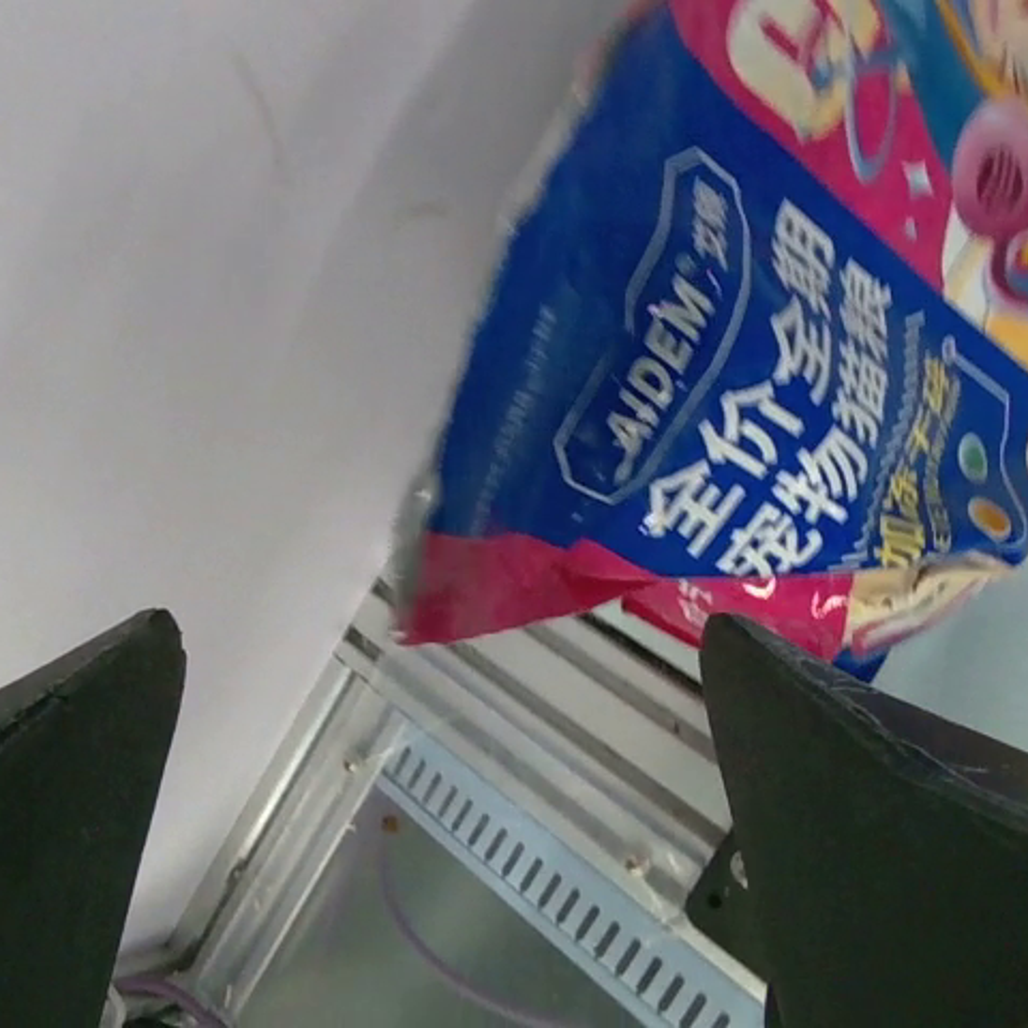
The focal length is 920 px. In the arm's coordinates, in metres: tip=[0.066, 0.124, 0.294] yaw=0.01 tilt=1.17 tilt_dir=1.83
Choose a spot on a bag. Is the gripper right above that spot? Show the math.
Bag: at (795, 365)
Going straight down, the gripper lands at: (433, 626)
Error right in the picture ≈ 0.052 m
Error up in the picture ≈ 0.056 m
Picture right, in the arm's axes = (cos(yaw), sin(yaw)) = (cos(0.01), sin(0.01)) = (1.000, 0.010)
Picture up, in the arm's axes = (-sin(yaw), cos(yaw)) = (-0.010, 1.000)
Move = error right * picture right + error up * picture up = 0.052 * (1.000, 0.010) + 0.056 * (-0.010, 1.000) = (0.051, 0.057) m
New position = tip + move = (0.066, 0.124) + (0.051, 0.057) = (0.117, 0.181) m
Length of the move = sqrt(0.051^2 + 0.057^2) = 0.076 m
Lined up (within 0.02 m)? 0.076 >= 0.02, so no
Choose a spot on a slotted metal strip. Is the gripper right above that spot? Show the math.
Slotted metal strip: at (562, 879)
Going straight down, the gripper lands at: (433, 626)
Error right in the picture ≈ -0.096 m (measured parallel to the ground, though from here the point appears right of the landing spot)
Error up in the picture ≈ -0.086 m
Picture right, in the arm's axes = (cos(yaw), sin(yaw)) = (cos(0.01), sin(0.01)) = (1.000, 0.010)
Picture up, in the arm's axes = (-sin(yaw), cos(yaw)) = (-0.010, 1.000)
Move = error right * picture right + error up * picture up = -0.096 * (1.000, 0.010) + (-0.086) * (-0.010, 1.000) = (-0.095, -0.087) m
New position = tip + move = (0.066, 0.124) + (-0.095, -0.087) = (-0.029, 0.037) m
Length of the move = sqrt((-0.095)^2 + (-0.087)^2) = 0.129 m
Lined up (within 0.02 m)? 0.129 >= 0.02, so no
